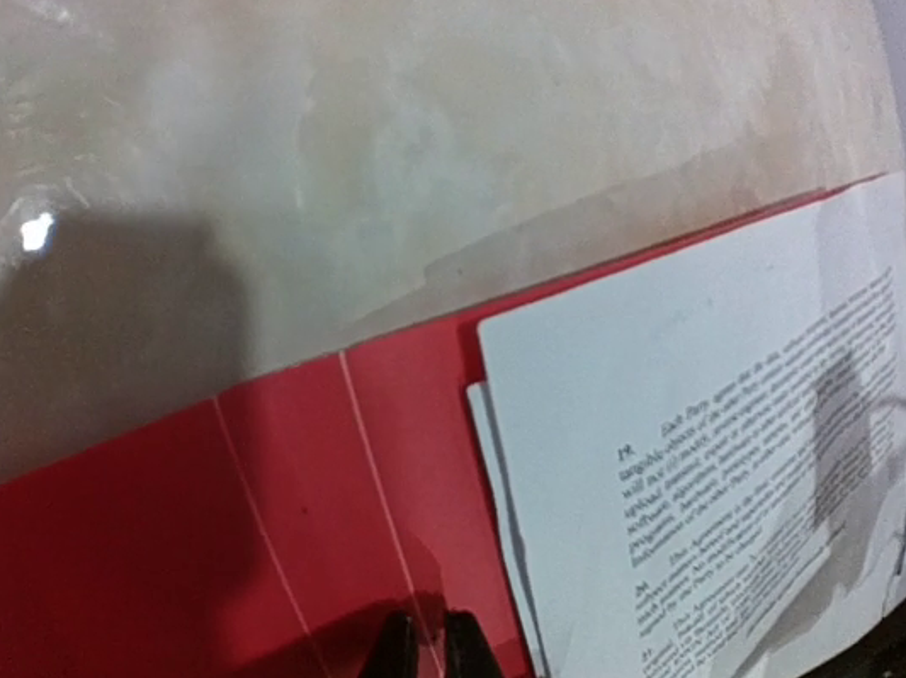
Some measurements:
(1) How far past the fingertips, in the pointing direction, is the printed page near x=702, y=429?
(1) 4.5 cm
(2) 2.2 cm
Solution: 1
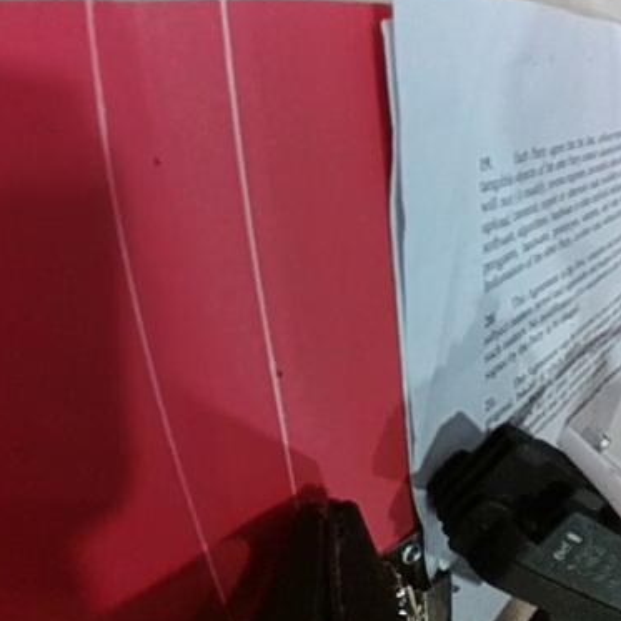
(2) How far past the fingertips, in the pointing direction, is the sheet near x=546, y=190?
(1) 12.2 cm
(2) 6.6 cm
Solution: 2
